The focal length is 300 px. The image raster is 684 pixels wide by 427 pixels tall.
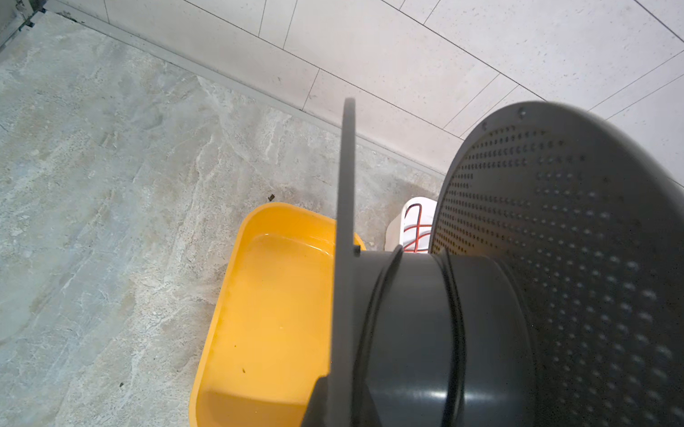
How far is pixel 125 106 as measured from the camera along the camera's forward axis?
39.0cm

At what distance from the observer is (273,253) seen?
0.394 meters

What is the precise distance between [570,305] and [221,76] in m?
0.521

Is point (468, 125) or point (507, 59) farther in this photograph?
point (468, 125)

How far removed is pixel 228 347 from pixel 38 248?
21.4 cm

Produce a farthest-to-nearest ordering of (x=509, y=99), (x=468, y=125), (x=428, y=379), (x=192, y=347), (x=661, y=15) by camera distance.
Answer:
(x=468, y=125)
(x=509, y=99)
(x=661, y=15)
(x=192, y=347)
(x=428, y=379)

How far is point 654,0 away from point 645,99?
0.495ft

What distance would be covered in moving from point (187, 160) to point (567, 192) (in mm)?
417

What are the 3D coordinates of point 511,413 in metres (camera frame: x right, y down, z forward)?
(0.052, 0.057, 0.093)

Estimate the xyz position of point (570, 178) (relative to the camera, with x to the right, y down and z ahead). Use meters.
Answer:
(0.062, -0.009, 0.085)

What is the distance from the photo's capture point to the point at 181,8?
16.46 inches

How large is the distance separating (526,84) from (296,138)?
1.158 ft

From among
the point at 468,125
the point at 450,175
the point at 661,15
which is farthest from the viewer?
the point at 468,125

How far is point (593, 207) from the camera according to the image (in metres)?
0.077

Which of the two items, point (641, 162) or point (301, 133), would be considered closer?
point (641, 162)

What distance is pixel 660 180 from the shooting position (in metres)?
0.063

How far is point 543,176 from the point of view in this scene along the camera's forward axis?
95mm

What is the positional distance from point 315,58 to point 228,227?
26.8 cm

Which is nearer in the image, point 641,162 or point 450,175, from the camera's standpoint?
point 641,162

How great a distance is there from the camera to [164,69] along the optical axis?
0.435m

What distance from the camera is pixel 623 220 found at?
6.8cm

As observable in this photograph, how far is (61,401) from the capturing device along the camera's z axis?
0.265 m

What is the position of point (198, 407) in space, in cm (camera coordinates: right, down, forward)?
(-13.1, 16.5, 27.0)
